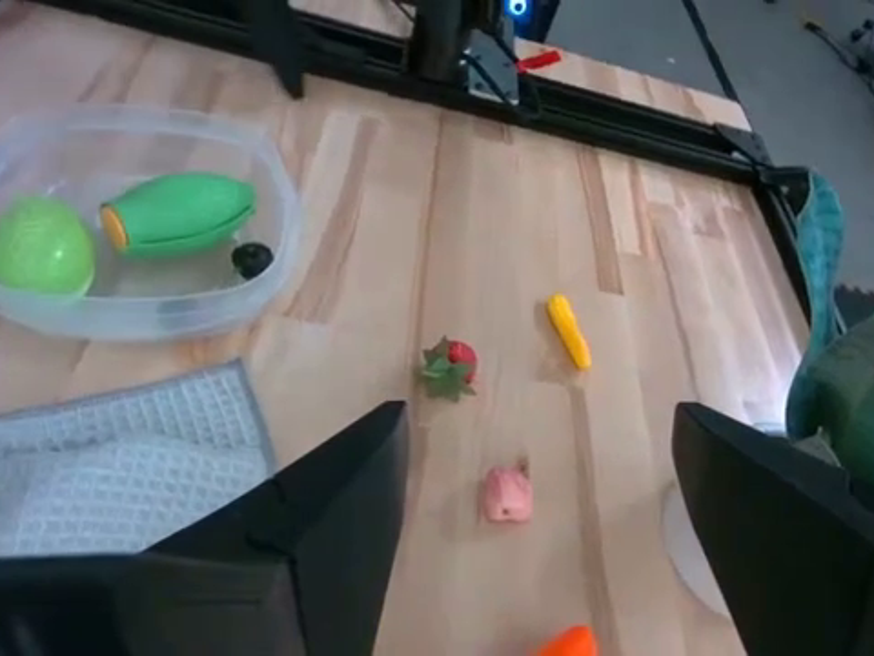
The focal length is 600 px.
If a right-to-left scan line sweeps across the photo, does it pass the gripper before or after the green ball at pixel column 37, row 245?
before
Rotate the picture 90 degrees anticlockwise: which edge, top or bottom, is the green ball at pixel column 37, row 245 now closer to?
bottom
